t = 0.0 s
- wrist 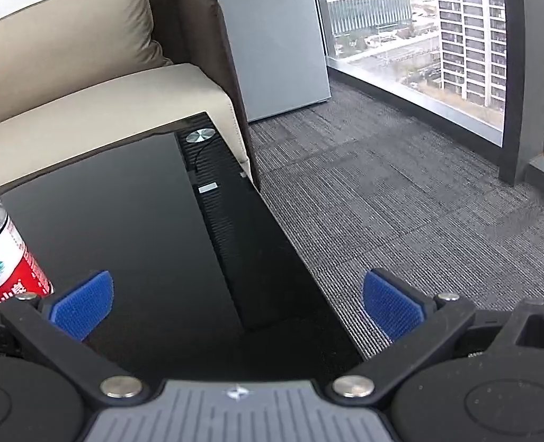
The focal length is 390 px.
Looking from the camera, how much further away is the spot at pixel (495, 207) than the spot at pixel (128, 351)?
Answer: 684 mm
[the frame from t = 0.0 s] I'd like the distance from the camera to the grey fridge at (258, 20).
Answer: 1398 mm
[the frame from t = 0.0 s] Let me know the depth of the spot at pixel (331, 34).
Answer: 1616 mm
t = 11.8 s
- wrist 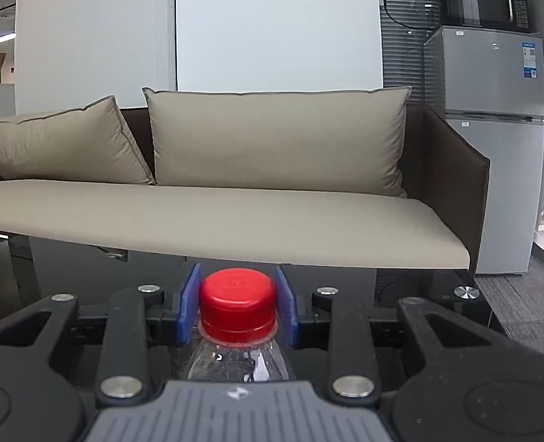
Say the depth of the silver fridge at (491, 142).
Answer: 1389 mm
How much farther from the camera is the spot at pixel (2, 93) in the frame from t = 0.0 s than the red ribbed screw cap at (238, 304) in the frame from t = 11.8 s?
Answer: 896 mm
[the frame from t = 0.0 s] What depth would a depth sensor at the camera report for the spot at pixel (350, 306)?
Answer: 799 mm
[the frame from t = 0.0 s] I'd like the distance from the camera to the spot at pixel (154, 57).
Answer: 1180 mm
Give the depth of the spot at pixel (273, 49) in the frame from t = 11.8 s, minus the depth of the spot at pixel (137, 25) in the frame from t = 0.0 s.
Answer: 481 mm
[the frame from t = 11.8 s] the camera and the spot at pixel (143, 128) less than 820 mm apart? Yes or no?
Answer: No
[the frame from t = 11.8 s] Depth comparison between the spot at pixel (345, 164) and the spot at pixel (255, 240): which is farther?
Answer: The spot at pixel (345, 164)
